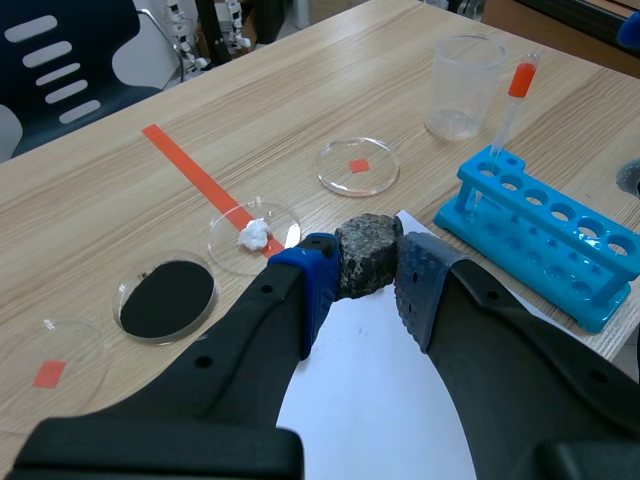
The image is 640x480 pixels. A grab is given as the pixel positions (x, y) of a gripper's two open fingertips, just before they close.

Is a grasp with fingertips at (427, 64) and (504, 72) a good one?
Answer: Yes

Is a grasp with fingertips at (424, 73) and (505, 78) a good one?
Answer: Yes

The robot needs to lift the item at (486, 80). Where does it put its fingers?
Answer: [[424, 66], [507, 79]]

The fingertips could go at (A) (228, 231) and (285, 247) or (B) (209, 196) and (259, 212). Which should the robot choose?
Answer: A

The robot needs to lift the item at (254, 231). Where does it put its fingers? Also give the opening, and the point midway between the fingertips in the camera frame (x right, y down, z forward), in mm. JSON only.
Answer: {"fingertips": [[237, 230], [279, 245]], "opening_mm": 47, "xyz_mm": [-64, -10, 381]}

